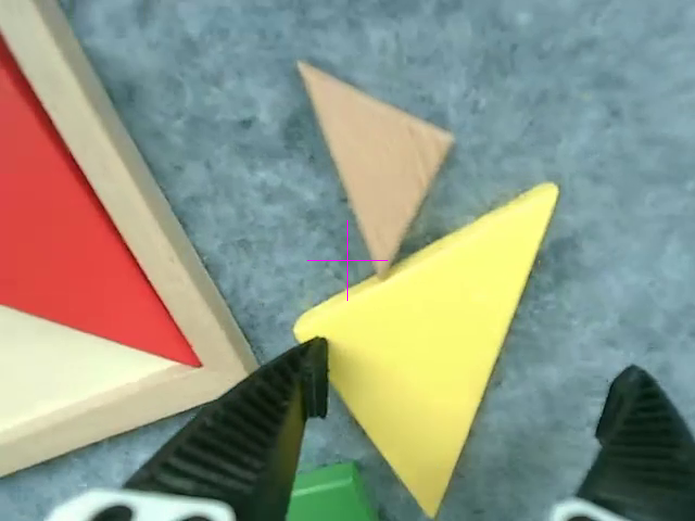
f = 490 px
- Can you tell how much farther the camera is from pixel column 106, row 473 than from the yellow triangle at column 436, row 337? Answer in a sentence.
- The distance from the camera to pixel column 106, row 473 exceeds that to the yellow triangle at column 436, row 337 by 3.3 centimetres.
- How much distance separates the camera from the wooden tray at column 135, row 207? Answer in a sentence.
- Seen from the camera, the wooden tray at column 135, row 207 lies at a depth of 10.8 centimetres.
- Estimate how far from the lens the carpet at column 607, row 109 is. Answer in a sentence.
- From the viewpoint of this photo, the carpet at column 607, row 109 is 10.2 centimetres away.
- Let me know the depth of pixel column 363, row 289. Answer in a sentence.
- Relative to the camera, pixel column 363, row 289 sits at a depth of 11.4 centimetres.
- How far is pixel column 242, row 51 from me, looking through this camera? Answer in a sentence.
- Pixel column 242, row 51 sits 10.4 centimetres from the camera.
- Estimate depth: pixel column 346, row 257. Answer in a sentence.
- The distance from the camera to pixel column 346, row 257 is 11.9 centimetres.
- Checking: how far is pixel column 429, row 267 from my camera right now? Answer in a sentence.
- In this image, the depth of pixel column 429, row 267 is roughly 10.9 centimetres.
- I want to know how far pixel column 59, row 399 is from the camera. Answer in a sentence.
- The camera's distance to pixel column 59, row 399 comes out to 13.6 centimetres.
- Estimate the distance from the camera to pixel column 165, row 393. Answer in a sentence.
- In this image, the depth of pixel column 165, row 393 is roughly 12.5 centimetres.
